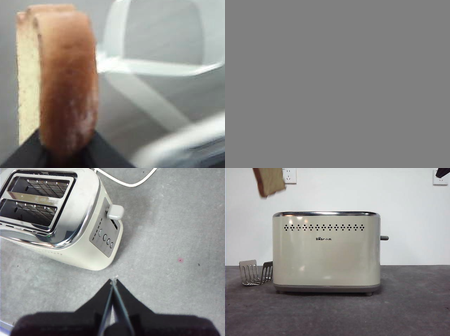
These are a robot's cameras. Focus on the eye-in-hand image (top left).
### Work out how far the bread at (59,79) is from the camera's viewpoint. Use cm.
9.8 cm.

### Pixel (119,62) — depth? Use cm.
58.6 cm.

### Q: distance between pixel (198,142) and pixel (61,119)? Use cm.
27.3 cm.

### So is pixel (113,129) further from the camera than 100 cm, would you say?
Nope.

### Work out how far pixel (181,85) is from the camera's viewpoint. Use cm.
58.4 cm.

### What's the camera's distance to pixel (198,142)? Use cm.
35.3 cm.

